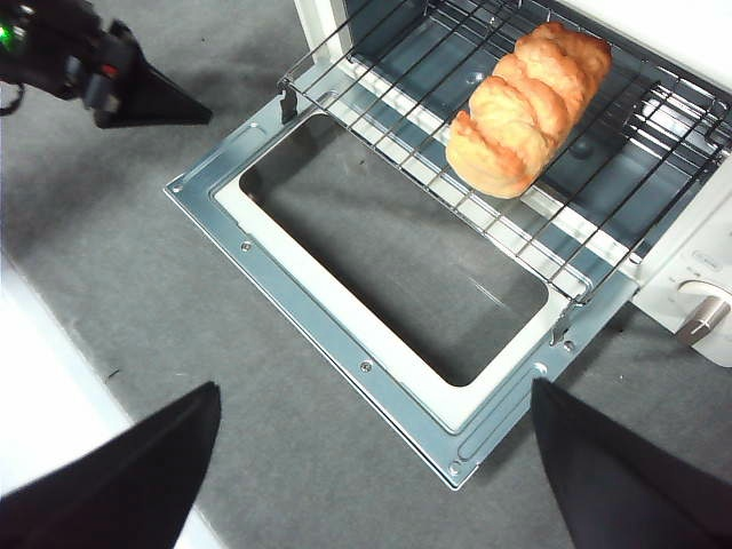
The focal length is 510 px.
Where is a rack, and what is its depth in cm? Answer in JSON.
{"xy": [387, 73], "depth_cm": 41.5}
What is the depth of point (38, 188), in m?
0.46
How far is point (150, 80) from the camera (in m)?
0.37
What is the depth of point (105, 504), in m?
0.08
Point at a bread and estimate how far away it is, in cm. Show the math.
Pixel: (538, 94)
Endpoints: (488, 77), (567, 134)
Size in pixels = √((567 - 488)² + (134 - 77)²) = 97 px
Actual size ≈ 5.3 cm
Distance = focal length · actual size / size in pixels = 510 · 5.3 / 97 = 27.9 cm
